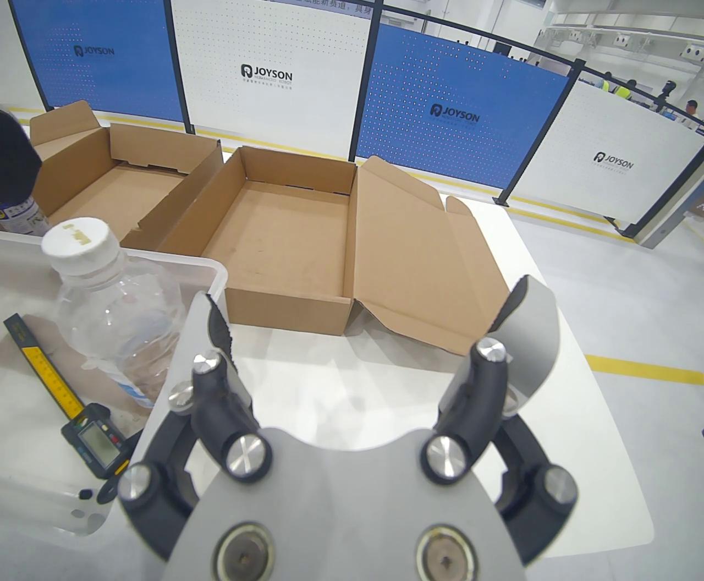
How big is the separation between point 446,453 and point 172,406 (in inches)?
2.88

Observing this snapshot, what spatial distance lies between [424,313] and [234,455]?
0.276m

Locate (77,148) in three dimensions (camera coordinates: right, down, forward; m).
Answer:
(-0.454, -0.218, 0.396)

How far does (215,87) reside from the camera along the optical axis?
205.0 cm

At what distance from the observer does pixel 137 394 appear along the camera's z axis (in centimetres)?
19.4

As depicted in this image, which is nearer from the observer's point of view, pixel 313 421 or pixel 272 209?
pixel 313 421

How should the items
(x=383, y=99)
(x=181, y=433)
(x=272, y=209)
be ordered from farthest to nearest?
(x=383, y=99) → (x=272, y=209) → (x=181, y=433)

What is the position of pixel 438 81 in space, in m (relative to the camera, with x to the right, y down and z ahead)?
(0.640, -1.465, 1.880)

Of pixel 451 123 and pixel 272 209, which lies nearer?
pixel 272 209

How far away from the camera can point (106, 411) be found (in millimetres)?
213

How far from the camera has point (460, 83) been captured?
73.77 inches

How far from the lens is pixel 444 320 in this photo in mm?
318

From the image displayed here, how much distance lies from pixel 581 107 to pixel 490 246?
236.3cm

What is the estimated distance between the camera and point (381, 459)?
57mm

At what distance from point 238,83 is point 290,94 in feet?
1.369

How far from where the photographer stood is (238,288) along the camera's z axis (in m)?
0.260

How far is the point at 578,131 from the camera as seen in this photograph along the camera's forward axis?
6.487ft
